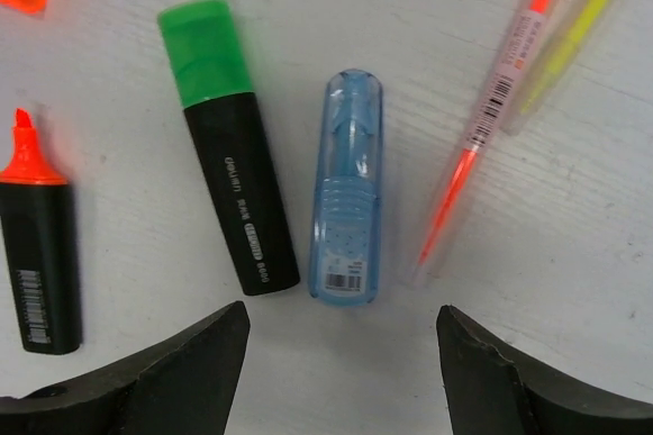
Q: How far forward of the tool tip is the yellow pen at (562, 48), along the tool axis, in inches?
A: That'd be 2.8 inches.
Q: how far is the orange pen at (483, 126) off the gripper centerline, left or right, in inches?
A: Best guess: 2.0 inches to the right.
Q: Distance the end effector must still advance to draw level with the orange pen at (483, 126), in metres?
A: 0.055 metres more.
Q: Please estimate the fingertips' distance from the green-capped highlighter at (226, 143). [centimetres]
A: It measures 7.4 centimetres.
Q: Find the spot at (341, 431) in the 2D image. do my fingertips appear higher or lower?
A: In the 2D image, the fingertips appear higher than the spot at (341, 431).
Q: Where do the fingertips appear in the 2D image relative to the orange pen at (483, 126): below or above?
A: In the 2D image, the fingertips are below the orange pen at (483, 126).
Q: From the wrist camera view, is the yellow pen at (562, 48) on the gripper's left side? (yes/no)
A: no
